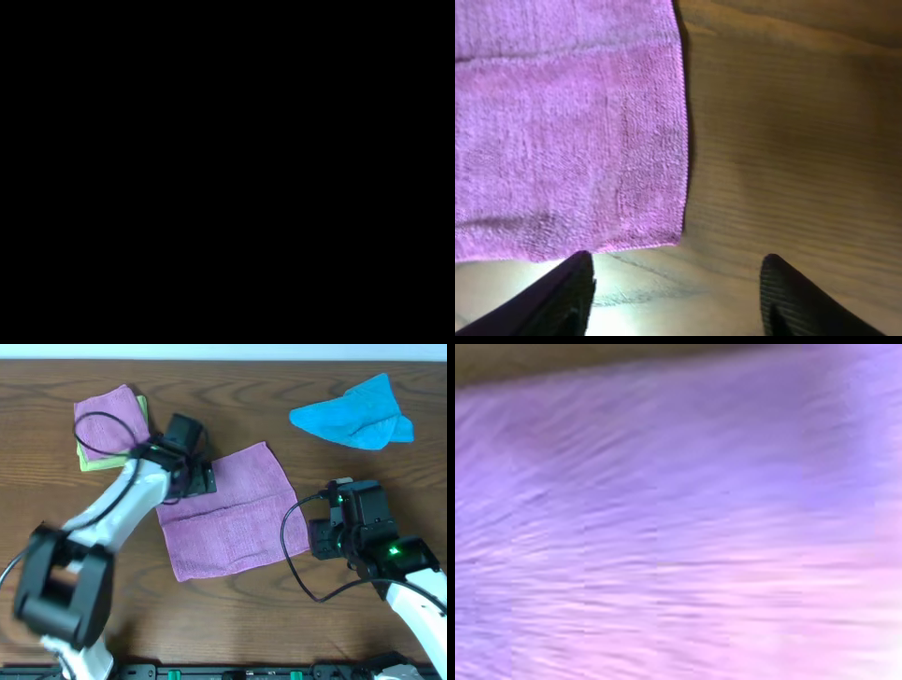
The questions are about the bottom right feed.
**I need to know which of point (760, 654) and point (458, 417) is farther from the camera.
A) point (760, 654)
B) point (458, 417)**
A

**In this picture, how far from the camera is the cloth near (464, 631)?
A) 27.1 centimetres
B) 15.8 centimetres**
B

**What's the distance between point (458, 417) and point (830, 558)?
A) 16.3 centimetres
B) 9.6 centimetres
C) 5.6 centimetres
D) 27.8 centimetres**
B

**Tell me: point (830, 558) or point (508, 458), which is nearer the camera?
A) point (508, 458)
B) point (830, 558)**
A

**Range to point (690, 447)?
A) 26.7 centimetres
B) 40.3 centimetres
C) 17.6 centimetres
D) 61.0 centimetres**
C

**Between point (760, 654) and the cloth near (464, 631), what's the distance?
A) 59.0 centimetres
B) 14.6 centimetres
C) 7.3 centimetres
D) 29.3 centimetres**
C

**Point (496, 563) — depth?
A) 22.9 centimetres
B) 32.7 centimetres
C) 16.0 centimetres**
C

